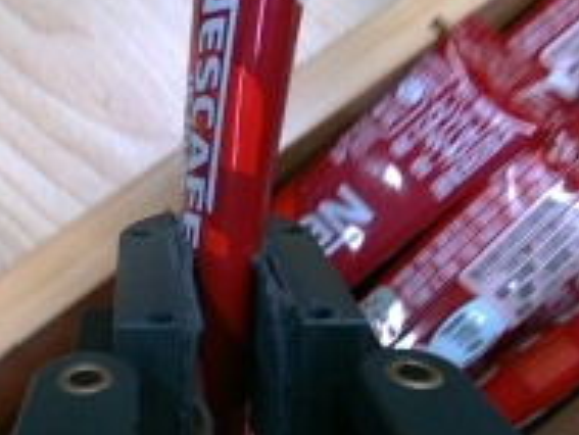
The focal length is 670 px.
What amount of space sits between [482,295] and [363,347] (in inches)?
2.14

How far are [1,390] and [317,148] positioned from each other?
7.4 centimetres

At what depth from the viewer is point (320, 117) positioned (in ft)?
0.417

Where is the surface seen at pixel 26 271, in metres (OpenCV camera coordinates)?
(-0.043, 0.009, 0.104)

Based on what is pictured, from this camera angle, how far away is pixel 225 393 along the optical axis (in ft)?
0.292

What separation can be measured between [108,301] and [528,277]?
0.073 m

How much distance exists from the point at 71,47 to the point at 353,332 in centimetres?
16.8

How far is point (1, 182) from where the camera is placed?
18.6cm

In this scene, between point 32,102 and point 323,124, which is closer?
point 323,124

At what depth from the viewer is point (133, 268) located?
0.266 feet

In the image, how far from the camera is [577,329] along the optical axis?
128 millimetres

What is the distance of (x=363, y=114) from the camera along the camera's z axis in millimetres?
139

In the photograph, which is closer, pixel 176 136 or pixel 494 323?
pixel 494 323

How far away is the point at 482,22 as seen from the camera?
0.483 ft

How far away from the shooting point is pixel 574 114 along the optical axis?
0.539 ft

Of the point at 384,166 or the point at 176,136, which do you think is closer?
the point at 384,166

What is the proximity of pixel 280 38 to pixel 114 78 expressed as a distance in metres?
0.139

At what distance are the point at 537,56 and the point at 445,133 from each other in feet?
0.161

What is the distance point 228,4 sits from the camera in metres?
0.081

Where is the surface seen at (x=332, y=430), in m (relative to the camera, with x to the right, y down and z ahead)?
(0.004, 0.024, 0.078)

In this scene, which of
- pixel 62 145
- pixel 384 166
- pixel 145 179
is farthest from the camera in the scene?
pixel 62 145

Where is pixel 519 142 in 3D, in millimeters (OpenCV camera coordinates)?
(40, -14, 131)

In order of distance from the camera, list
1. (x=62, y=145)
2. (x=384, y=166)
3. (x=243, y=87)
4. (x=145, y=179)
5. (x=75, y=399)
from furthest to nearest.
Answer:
(x=62, y=145)
(x=384, y=166)
(x=145, y=179)
(x=243, y=87)
(x=75, y=399)
